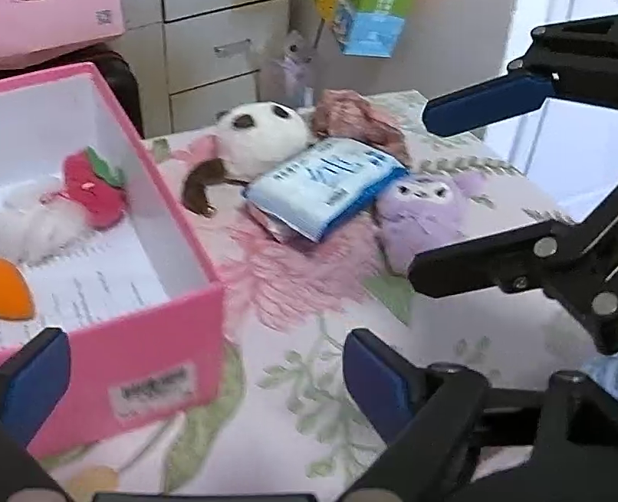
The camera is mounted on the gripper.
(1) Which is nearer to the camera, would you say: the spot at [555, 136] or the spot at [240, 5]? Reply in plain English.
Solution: Closer: the spot at [555, 136]
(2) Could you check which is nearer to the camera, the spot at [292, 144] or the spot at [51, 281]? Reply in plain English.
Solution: That would be the spot at [51, 281].
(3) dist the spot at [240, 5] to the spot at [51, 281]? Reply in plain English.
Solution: That's roughly 103 cm.
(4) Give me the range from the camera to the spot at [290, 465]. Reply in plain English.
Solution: It's roughly 32 cm from the lens.
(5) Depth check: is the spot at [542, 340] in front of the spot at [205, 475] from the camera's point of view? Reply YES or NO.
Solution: NO
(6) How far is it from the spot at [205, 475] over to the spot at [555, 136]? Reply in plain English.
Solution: About 98 cm.
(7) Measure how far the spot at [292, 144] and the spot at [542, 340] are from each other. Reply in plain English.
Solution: Approximately 26 cm.
